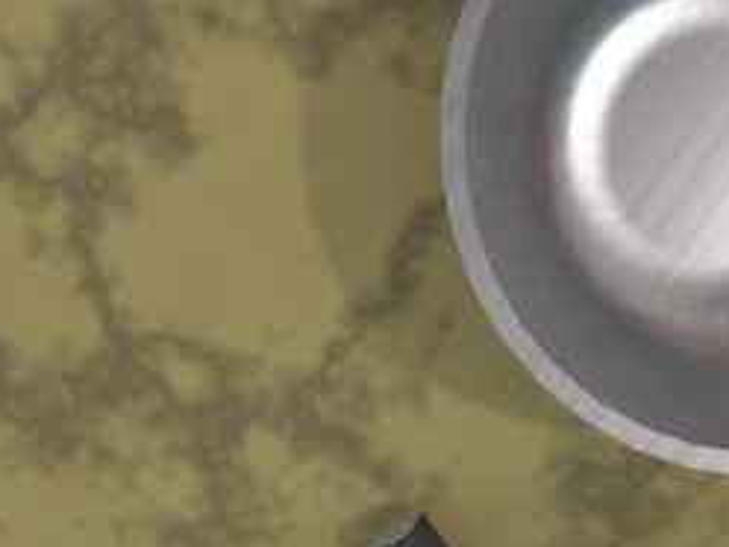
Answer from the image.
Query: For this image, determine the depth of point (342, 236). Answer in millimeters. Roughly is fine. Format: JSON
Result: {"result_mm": 169}
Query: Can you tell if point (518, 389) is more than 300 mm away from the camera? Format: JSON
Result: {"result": false}
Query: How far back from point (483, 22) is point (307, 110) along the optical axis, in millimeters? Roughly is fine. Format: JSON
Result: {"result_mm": 28}
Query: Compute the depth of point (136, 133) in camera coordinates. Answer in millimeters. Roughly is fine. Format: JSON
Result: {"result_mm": 168}
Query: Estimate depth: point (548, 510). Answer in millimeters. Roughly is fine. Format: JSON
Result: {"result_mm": 172}
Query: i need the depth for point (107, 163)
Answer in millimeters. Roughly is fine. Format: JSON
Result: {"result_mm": 168}
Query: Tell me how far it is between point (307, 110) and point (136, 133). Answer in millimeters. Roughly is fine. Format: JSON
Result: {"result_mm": 25}
